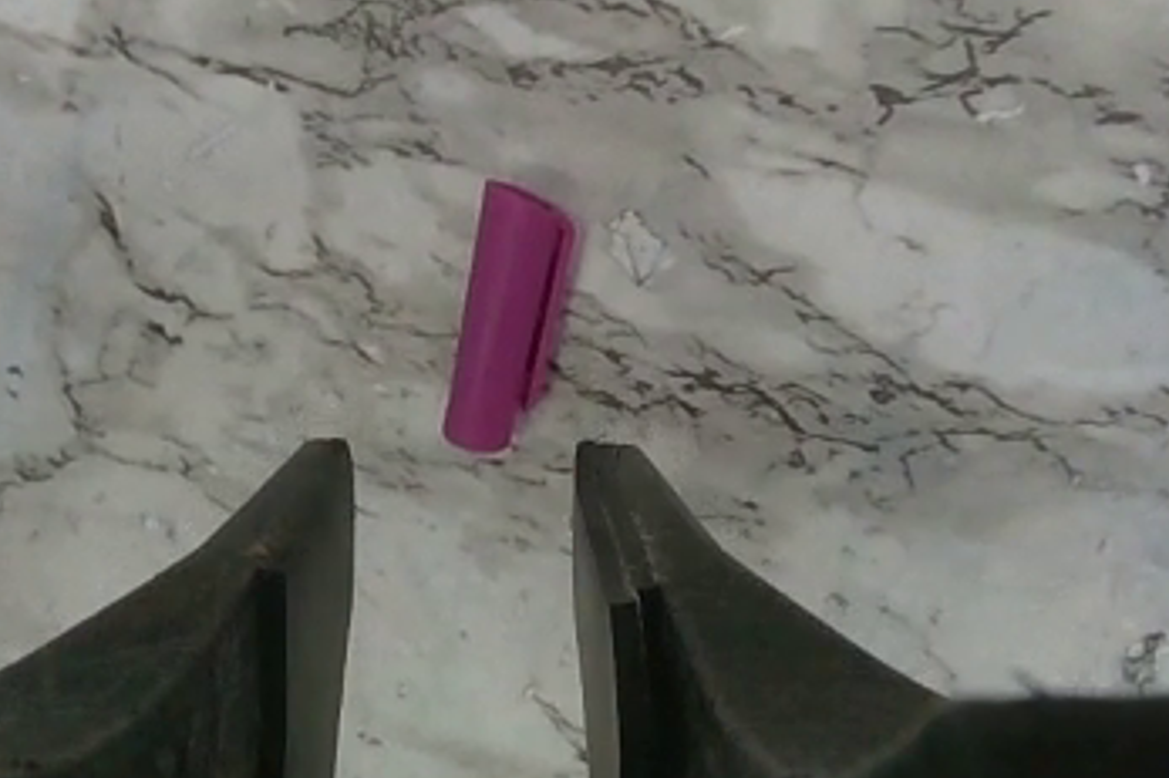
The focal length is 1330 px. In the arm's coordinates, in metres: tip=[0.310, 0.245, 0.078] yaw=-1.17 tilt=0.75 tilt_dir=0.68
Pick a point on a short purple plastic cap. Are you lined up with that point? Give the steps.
Short purple plastic cap: at (513, 314)
Going straight down, the gripper lands at: (575, 351)
Offset right in the image: about -0.008 m
Offset up in the image: about 0.008 m
Image right, in the arm's axes = (cos(yaw), sin(yaw)) = (cos(-1.17), sin(-1.17)) = (0.390, -0.921)
Image up, in the arm's axes = (-sin(yaw), cos(yaw)) = (0.921, 0.390)
Move = offset right * image right + offset up * image up = -0.008 * (0.390, -0.921) + 0.008 * (0.921, 0.390) = (0.004, 0.010) m
New position = tip + move = (0.310, 0.245) + (0.004, 0.010) = (0.314, 0.255) m
Length of the move = sqrt(0.004^2 + 0.010^2) = 0.011 m
Lined up (within 0.02 m)? 0.011 < 0.02, so yes
